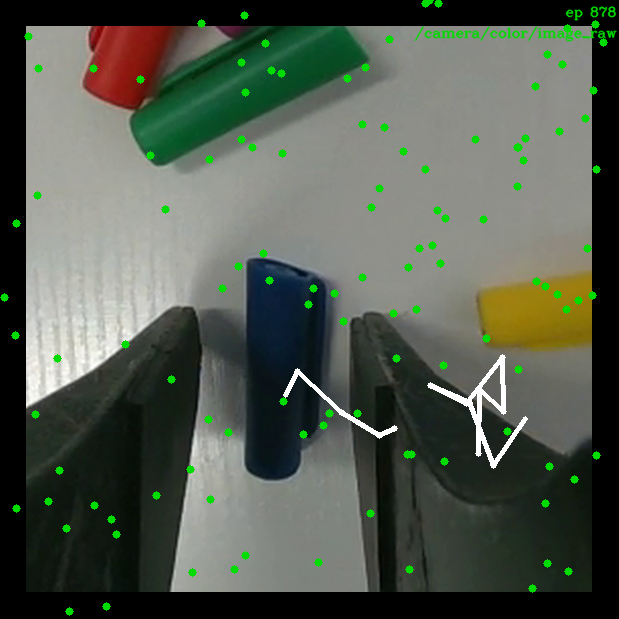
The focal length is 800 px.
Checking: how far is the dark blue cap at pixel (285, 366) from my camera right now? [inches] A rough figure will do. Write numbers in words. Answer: six inches
